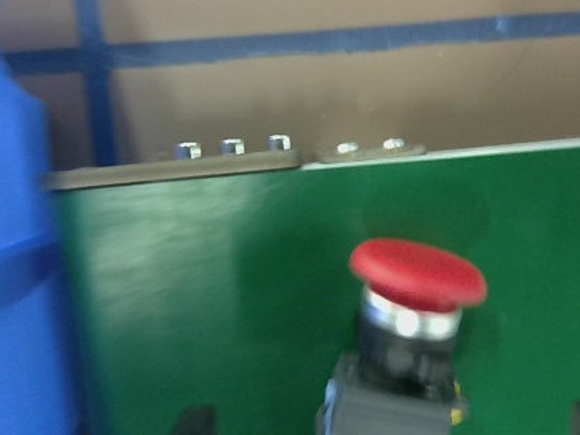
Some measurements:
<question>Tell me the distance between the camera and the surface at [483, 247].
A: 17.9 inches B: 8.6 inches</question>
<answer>B</answer>
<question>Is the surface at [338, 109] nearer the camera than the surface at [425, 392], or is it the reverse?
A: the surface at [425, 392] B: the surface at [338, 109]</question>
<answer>A</answer>
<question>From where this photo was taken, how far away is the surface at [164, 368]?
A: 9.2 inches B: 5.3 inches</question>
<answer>A</answer>
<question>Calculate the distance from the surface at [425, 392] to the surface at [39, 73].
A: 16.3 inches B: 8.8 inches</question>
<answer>B</answer>
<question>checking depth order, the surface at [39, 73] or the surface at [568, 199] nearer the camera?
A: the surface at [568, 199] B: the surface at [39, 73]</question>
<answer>A</answer>
